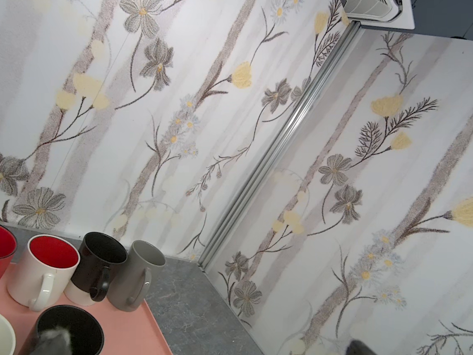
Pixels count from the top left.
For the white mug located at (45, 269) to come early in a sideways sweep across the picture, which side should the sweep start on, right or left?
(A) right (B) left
B
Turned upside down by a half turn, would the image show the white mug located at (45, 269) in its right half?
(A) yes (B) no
A
